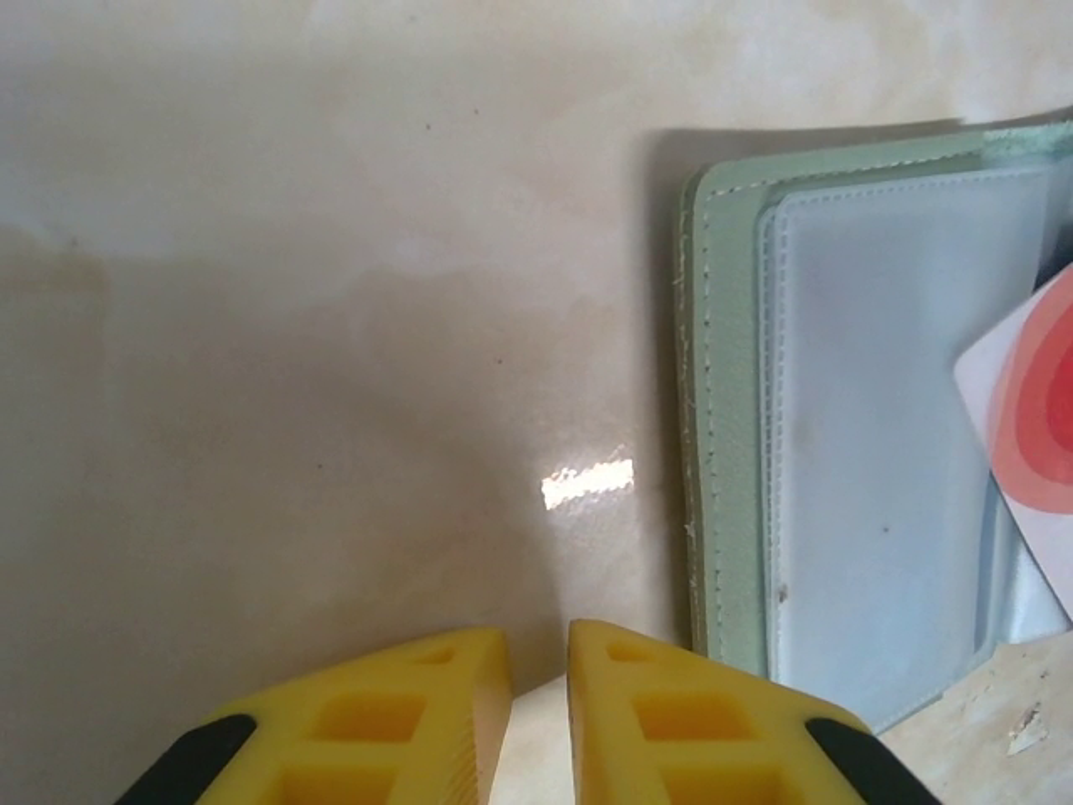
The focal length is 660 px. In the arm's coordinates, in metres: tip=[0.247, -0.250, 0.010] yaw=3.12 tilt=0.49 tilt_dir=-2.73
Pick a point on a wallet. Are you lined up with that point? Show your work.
Wallet: at (862, 569)
Going straight down, the gripper lands at: (531, 648)
Gap right in the picture ≈ 0.055 m
Gap up in the picture ≈ 0.004 m
Picture right, in the arm's axes = (cos(yaw), sin(yaw)) = (cos(3.12), sin(3.12)) = (-1.000, 0.022)
Picture up, in the arm's axes = (-sin(yaw), cos(yaw)) = (-0.022, -1.000)
Move = gap right × picture right + gap up × picture up = 0.055 × (-1.000, 0.022) + 0.004 × (-0.022, -1.000) = (-0.055, -0.003) m
Target = tip + move = (0.247, -0.250) + (-0.055, -0.003) = (0.192, -0.253) m
Length of the move = √((-0.055)² + (-0.003)²) = 0.055 m
Lined up (within 0.02 m)? 0.055 ≥ 0.02, so no
